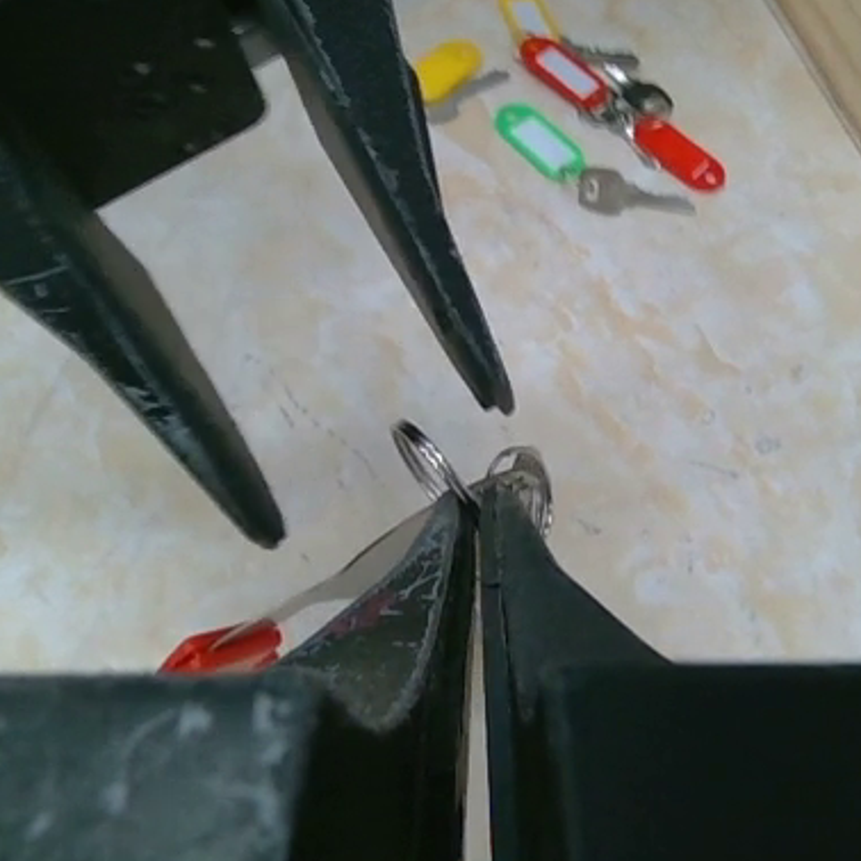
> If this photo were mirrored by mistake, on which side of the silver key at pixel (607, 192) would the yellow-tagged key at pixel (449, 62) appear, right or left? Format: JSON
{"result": "right"}
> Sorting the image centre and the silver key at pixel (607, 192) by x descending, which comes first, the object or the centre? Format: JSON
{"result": "the object"}
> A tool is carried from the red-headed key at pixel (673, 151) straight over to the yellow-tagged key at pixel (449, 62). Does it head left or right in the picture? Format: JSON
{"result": "left"}
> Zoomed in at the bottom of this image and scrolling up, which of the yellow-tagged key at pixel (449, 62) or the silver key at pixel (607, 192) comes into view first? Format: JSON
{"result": "the silver key"}
